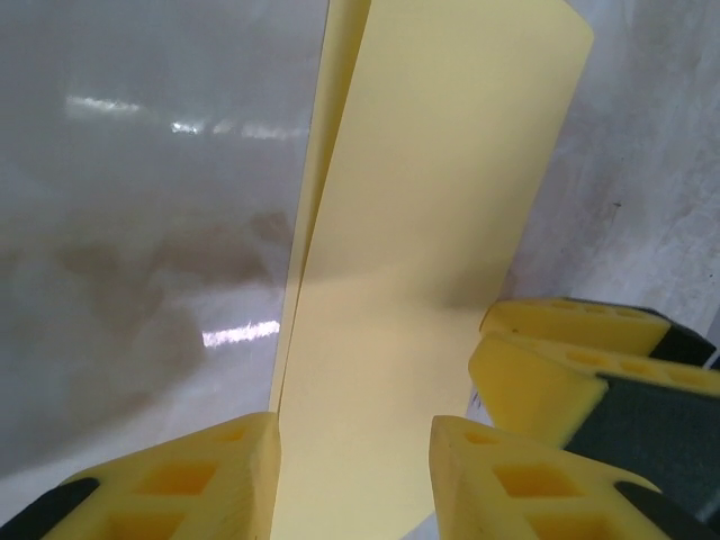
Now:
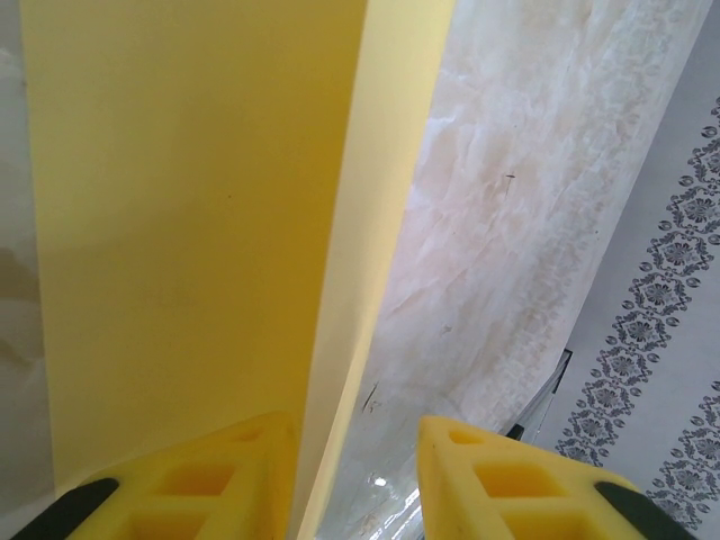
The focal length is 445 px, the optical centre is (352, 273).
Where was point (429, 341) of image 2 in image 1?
hidden
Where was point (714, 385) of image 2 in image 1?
out of view
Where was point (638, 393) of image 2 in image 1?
out of view
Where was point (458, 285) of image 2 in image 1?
hidden
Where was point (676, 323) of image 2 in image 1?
out of view
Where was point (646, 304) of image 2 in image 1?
out of view
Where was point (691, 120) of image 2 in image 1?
out of view
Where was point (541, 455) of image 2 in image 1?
on the gripper
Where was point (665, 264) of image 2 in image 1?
out of view
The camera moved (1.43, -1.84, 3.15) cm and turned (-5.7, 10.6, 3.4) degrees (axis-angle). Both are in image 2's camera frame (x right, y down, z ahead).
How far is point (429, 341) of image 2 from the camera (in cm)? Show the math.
Same point in image 1: hidden, so can't triangulate
Estimated depth ≈ 19.9 cm
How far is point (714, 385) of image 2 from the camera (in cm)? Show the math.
Same point in image 1: out of view, so can't triangulate
Estimated depth ≈ 57.2 cm
